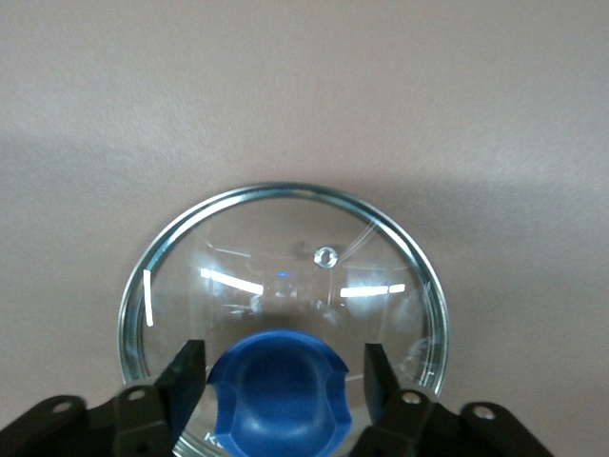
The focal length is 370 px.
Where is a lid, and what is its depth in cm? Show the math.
Pixel: (303, 257)
Edge pixels: (144, 254), (446, 362)
Size in pixels = sqrt((446 - 144)^2 + (362 - 254)^2) = 321 px
Physical size: about 17.3 cm
Depth = focal length * physical size / size in pixels = 370 * 17.3 / 321 = 19.9 cm
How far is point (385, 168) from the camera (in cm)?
19.0
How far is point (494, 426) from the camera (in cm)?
9.8
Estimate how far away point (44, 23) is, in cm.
17.3
